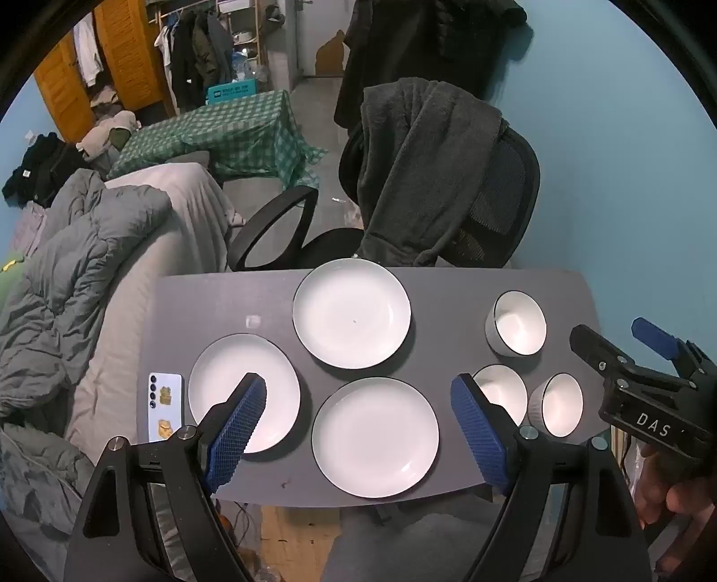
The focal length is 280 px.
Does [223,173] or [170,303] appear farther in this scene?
[223,173]

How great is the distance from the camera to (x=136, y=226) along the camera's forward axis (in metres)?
0.598

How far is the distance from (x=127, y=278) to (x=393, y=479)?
0.867 metres

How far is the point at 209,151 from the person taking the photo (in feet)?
3.529

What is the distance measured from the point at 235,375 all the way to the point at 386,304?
0.241 metres

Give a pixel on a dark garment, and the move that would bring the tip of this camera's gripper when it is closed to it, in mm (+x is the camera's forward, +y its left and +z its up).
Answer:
[429, 175], offset (257, -114, 232)

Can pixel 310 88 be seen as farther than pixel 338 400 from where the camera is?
Yes

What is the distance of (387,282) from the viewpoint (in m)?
0.403

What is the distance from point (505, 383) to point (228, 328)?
1.358 ft

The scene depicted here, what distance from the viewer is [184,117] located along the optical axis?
3.550 ft

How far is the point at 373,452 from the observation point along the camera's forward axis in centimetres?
32.8

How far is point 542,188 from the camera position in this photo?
0.489 m

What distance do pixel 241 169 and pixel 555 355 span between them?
1.496 m

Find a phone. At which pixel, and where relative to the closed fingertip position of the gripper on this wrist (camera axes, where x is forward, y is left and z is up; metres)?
[165, 407], offset (0.191, 0.290, -0.126)

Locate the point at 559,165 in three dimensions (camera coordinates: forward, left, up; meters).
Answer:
(0.410, -0.429, 0.289)

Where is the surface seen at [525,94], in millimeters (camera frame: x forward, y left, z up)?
(426, -407, 502)

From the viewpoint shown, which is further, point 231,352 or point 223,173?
point 223,173

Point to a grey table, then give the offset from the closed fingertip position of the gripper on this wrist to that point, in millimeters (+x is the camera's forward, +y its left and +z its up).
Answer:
(216, 303), offset (262, 220, 32)

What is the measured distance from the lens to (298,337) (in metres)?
0.385

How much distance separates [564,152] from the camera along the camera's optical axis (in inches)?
15.13
